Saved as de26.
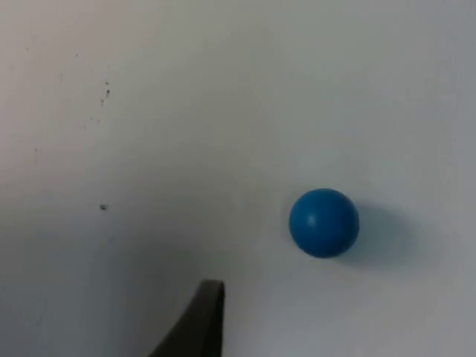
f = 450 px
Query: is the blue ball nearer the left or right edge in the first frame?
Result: right
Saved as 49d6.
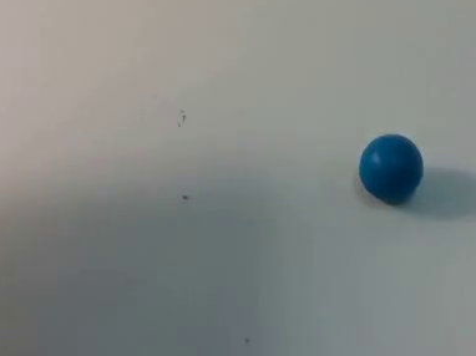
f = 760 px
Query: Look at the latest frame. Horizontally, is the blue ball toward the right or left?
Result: right
